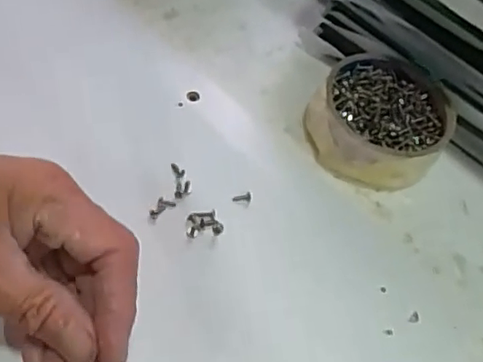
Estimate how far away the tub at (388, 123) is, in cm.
38.0
